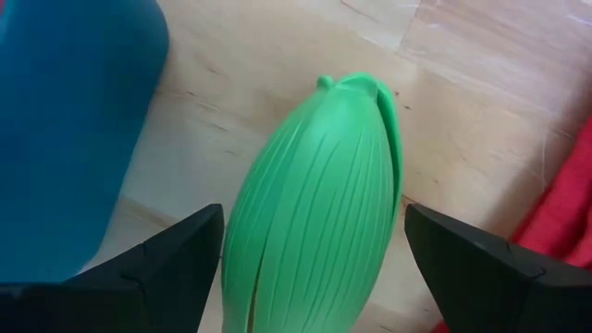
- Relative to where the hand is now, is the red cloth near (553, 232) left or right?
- Right.
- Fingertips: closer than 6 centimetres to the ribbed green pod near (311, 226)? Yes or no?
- Yes.
